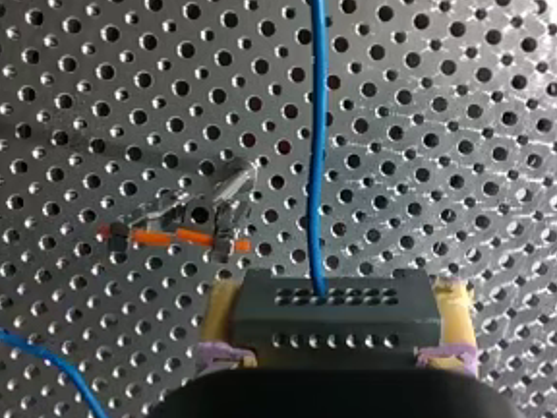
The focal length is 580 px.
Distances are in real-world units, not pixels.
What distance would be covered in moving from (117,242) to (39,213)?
19.1 centimetres

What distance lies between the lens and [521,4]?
301mm

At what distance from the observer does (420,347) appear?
0.10 meters

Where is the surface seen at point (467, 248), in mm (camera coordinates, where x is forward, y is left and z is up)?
(322, -107, -22)

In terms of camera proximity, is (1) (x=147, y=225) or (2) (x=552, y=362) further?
(2) (x=552, y=362)

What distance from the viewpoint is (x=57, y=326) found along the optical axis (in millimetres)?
355

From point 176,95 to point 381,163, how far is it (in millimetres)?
117

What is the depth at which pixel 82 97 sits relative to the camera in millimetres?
325

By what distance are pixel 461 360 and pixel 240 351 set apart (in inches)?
1.54

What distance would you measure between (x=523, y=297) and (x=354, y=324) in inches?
10.25

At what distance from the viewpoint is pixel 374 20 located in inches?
12.04

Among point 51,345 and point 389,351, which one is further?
point 51,345

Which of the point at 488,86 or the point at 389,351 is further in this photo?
the point at 488,86

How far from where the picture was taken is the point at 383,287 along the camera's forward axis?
0.351 ft

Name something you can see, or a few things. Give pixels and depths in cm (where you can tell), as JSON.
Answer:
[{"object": "dark perforated connector", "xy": [335, 316], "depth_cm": 10.0}, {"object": "blue cable", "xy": [320, 124]}]

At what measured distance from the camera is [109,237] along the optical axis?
0.549 feet

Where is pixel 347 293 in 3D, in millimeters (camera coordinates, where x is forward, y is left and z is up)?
(106, -13, -15)

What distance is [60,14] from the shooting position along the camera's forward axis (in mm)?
318
